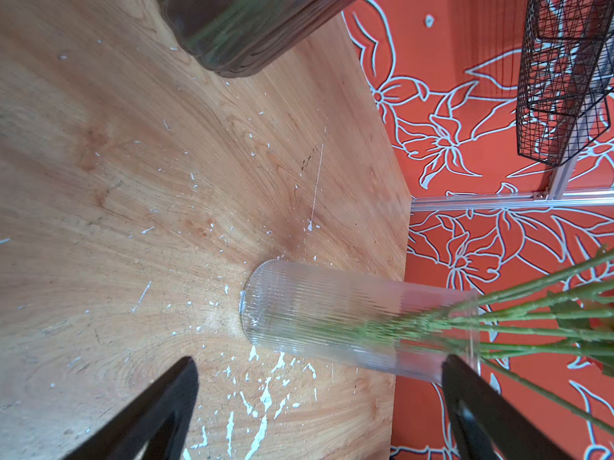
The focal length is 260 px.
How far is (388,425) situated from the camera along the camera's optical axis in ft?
2.147

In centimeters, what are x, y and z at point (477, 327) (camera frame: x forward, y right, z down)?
(18.0, 12.2, 6.4)

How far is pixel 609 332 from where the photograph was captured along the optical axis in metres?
0.182

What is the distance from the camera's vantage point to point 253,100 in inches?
10.71

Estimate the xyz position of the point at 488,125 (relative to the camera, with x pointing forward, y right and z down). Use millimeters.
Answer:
(595, 438, -235)

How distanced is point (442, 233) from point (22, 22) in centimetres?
96.3

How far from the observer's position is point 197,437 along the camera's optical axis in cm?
22.3

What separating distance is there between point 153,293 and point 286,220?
6.38 inches

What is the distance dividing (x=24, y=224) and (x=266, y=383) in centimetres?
24.2

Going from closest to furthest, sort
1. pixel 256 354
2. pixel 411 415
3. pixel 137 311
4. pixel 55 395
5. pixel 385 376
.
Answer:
1. pixel 55 395
2. pixel 137 311
3. pixel 256 354
4. pixel 385 376
5. pixel 411 415

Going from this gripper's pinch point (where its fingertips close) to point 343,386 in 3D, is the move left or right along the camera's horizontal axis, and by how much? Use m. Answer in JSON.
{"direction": "right", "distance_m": 0.059}

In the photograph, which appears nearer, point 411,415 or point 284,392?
point 284,392

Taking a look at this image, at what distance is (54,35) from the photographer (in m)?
0.149

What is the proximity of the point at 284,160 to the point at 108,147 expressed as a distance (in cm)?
18.0

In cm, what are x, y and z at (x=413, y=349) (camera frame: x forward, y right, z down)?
(19.8, 8.2, 8.6)

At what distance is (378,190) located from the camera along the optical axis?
605 millimetres

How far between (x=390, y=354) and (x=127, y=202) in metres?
0.220

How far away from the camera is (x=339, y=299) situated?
232mm

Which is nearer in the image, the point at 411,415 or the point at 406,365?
the point at 406,365

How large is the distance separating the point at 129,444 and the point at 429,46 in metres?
0.629

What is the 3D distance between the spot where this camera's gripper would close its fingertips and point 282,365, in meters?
0.243

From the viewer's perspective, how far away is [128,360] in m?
0.182

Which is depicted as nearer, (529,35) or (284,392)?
(284,392)

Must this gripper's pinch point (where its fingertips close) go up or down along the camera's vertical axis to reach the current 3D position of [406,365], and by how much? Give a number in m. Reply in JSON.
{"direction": "down", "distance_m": 0.052}

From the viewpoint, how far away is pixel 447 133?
64.6 centimetres

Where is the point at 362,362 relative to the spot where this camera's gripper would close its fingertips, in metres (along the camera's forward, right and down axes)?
(0.127, 0.045, 0.058)

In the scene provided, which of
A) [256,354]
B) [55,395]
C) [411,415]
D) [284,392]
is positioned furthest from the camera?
[411,415]
